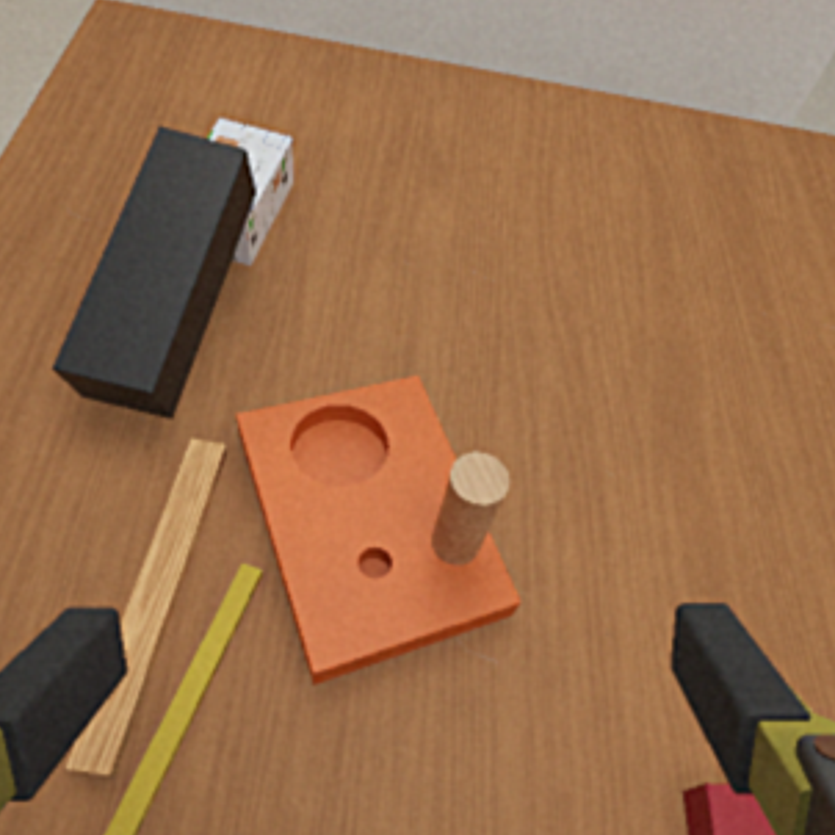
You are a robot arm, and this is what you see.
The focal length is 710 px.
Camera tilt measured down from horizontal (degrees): 54
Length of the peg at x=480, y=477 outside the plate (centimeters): 6
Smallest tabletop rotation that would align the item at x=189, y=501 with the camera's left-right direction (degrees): 82
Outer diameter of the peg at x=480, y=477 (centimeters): 2
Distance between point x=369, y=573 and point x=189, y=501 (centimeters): 9
